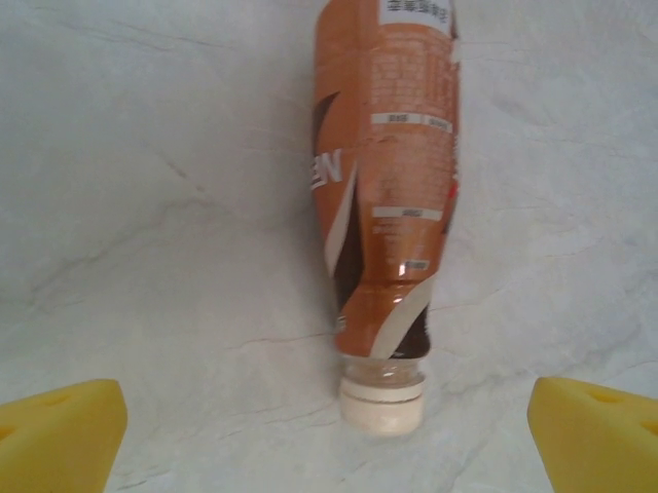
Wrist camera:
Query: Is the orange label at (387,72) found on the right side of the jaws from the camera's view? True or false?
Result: True.
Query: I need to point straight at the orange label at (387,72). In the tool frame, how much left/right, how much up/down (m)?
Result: 0.022 metres right, 0.066 metres up.
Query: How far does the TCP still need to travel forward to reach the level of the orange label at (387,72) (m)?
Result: 0.086 metres.
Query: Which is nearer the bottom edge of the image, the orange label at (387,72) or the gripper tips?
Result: The gripper tips.
